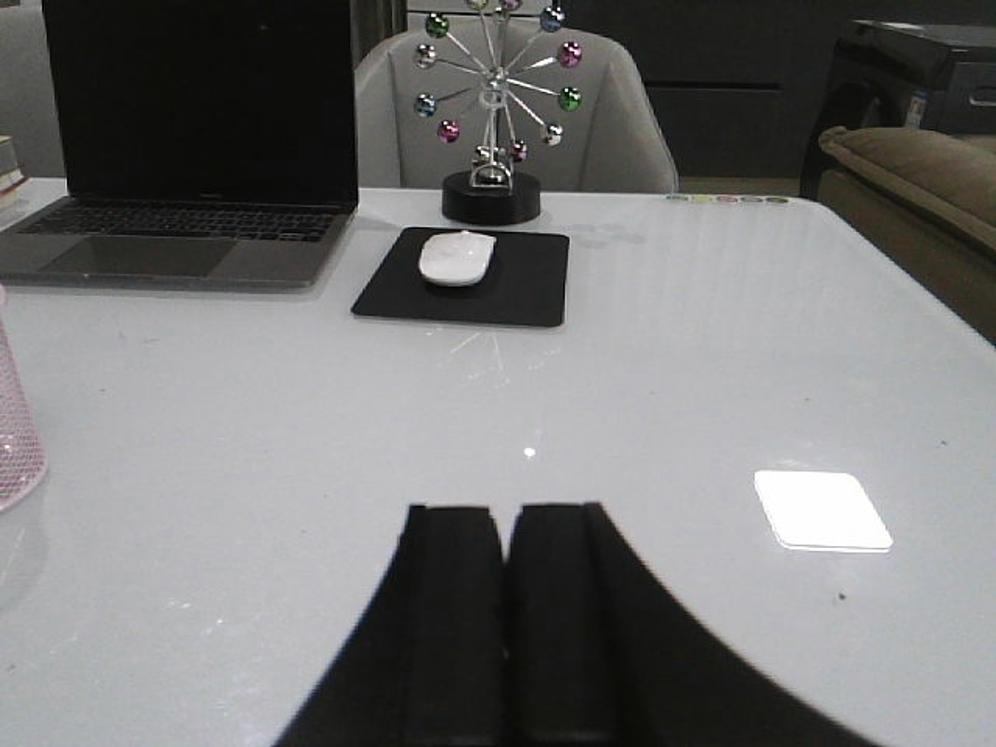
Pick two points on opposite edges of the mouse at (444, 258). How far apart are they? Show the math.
True span: about 5.8 cm
Edge pixels: (419, 258), (489, 258)
Apparent span = 489 - 419 = 70 px
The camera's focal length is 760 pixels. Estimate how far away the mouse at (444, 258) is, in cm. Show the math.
Depth = focal length * true span / apparent span = 760 * 5.8 / 70 = 63.0 cm
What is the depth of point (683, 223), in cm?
80.1
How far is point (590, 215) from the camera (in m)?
0.81
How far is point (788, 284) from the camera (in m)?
0.66
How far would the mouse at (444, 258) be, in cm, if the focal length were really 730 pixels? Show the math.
Depth = focal length * true span / apparent span = 730 * 5.8 / 70 = 60.5 cm
